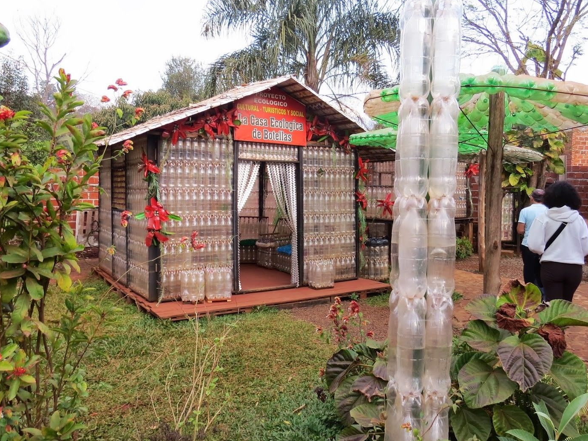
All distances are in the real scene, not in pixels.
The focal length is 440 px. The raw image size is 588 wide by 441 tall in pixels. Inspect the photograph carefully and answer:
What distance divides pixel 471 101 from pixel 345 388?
11.9ft

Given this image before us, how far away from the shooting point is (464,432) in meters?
2.52

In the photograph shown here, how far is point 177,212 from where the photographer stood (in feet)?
21.2

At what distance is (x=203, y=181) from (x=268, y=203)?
510cm

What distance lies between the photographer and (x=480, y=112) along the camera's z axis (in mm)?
4854

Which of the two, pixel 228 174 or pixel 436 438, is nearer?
pixel 436 438

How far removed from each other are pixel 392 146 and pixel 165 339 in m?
5.32

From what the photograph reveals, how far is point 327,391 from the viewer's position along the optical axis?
3.49 metres

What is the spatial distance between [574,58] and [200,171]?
14121 millimetres

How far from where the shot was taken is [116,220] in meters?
7.77

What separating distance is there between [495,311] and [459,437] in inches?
31.4

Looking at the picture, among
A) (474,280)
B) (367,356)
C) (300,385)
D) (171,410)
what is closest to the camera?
(171,410)

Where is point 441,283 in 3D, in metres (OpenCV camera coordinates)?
(0.78, 0.33, 2.31)

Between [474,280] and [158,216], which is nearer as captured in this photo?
[158,216]

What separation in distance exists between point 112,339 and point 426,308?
4.30m

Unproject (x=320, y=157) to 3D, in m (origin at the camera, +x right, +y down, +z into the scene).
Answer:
(0.46, -1.10, 7.59)

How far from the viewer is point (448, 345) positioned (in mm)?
2333

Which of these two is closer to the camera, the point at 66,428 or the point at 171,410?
the point at 66,428

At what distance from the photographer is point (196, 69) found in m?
26.4

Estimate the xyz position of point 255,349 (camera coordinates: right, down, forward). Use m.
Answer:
(-0.44, 1.48, 5.09)

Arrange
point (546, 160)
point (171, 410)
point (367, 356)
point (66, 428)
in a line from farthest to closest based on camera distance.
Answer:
point (546, 160) → point (367, 356) → point (171, 410) → point (66, 428)

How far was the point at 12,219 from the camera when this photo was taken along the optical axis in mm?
1781

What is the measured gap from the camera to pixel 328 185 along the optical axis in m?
7.67
